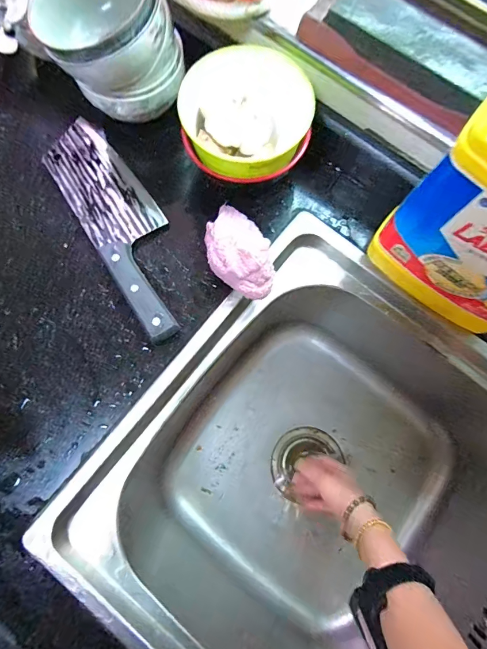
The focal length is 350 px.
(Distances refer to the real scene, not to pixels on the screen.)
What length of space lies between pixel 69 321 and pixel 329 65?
362 mm

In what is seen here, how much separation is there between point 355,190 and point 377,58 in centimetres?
11.5

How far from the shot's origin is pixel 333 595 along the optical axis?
0.478 metres

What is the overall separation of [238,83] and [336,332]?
35.5 centimetres

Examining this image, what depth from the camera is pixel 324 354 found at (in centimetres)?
55.2

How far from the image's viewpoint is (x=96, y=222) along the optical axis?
0.379 meters

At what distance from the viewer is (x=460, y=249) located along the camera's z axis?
27.3 cm

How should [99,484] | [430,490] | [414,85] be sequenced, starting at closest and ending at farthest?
[414,85] < [99,484] < [430,490]

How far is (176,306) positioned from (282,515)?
0.358 meters

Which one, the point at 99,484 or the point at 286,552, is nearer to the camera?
the point at 99,484

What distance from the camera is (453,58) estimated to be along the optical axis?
0.937ft

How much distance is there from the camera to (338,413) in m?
0.545

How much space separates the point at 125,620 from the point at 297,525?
271mm

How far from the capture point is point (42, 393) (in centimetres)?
35.6

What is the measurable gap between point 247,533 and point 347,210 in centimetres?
46.3

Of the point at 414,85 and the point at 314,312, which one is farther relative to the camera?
the point at 314,312

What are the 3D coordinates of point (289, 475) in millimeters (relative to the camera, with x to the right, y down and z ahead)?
(70, 227, 526)

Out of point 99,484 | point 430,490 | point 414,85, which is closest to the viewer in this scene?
point 414,85

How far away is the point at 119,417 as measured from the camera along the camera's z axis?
0.347 meters

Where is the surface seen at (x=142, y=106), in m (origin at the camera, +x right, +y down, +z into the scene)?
(-0.105, -0.227, 0.364)

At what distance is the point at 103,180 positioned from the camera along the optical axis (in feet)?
1.281

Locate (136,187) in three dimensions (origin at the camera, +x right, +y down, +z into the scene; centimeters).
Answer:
(-12.0, -15.3, 39.1)

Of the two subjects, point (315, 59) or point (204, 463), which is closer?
point (315, 59)
